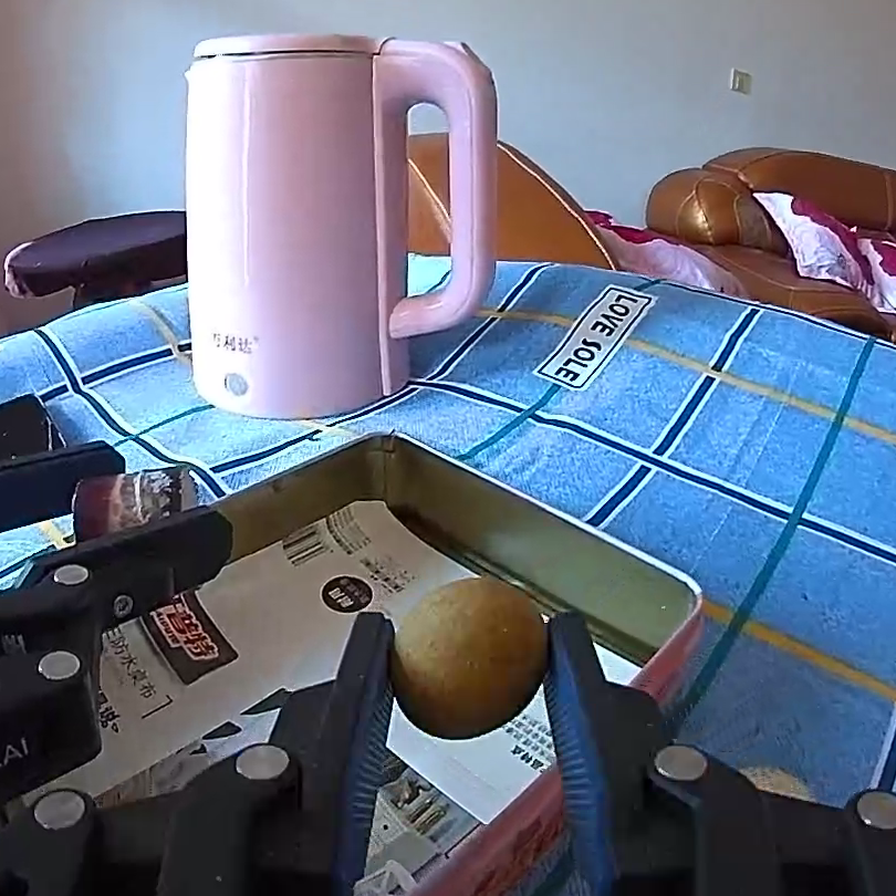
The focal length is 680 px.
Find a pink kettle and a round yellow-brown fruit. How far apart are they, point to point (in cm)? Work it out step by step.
Pink kettle: pixel (303, 315), depth: about 35.5 cm
Round yellow-brown fruit: pixel (469, 655), depth: about 10.5 cm
Gap across the image: about 13.8 cm
Depth gap = 35.5 - 10.5 = 25.0 cm
Straight-line distance = sqrt(gap across the image^2 + depth gap^2) = sqrt(13.8^2 + 25.0^2) = 28.6 cm
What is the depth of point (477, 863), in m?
0.125
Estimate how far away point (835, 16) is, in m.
2.162
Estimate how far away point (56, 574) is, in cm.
11.1
